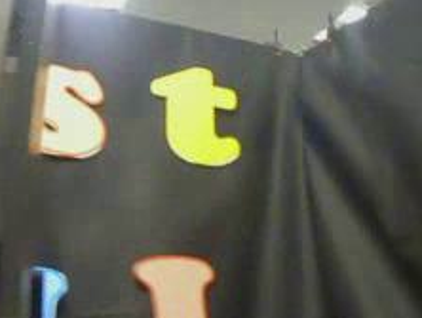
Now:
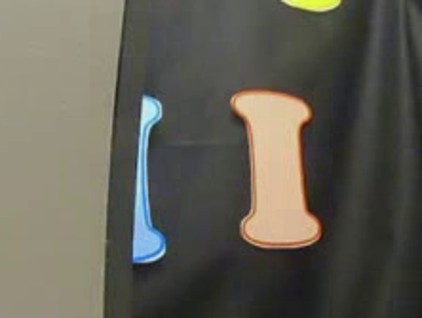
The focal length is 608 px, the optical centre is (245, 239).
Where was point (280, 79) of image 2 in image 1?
[182, 239]
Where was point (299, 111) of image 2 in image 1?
[202, 272]
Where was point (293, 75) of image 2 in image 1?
[195, 234]
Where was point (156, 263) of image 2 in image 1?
out of view
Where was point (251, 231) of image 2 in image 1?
out of view
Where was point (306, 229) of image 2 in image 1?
out of view
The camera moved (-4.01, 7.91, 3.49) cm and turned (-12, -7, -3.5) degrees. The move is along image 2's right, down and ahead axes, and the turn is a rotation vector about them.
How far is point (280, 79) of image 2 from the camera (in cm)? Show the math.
In image 1: (182, 239)
Lens distortion: too large to triangulate
Depth by eye ≈ 106.1 cm
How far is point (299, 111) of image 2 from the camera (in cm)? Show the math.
In image 1: (202, 272)
Lens distortion: too large to triangulate
Depth by eye ≈ 107.4 cm
